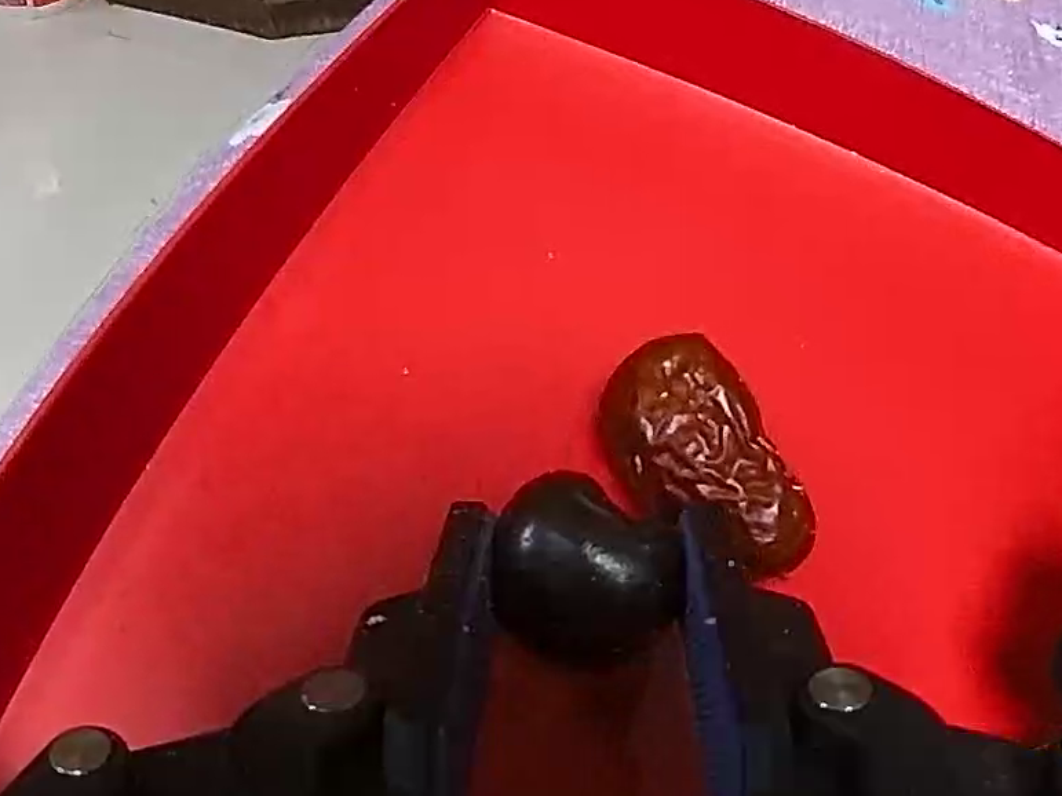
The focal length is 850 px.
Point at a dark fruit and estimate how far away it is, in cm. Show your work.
Position in the image: (579, 581)
Endpoints: (494, 526), (668, 627)
Span in the image = sqrt((668 - 494)^2 + (627 - 526)^2) = 201 px
True span ≈ 2.8 cm
Distance from the camera = focal length * true span / span in the image = 850 * 2.8 / 201 = 11.8 cm
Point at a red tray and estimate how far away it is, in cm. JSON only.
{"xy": [869, 260], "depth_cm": 20.3}
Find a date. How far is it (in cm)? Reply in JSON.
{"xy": [705, 451], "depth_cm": 13.0}
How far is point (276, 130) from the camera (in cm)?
13.4
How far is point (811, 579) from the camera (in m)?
0.143
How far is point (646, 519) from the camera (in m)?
0.116
